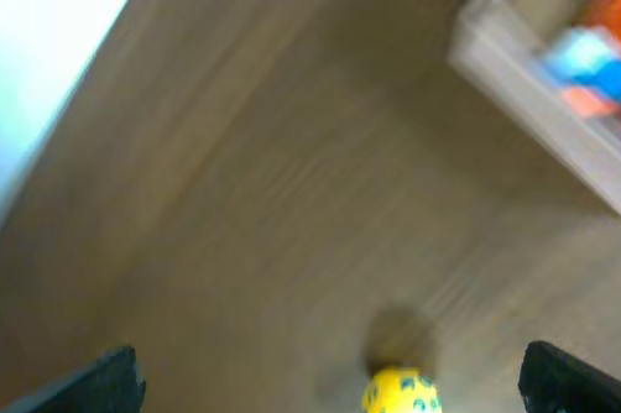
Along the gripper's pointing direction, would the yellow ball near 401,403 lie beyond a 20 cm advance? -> nope
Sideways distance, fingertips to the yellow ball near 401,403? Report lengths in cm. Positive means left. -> -5.3
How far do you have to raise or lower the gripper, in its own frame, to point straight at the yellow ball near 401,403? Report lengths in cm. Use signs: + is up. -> -19.3
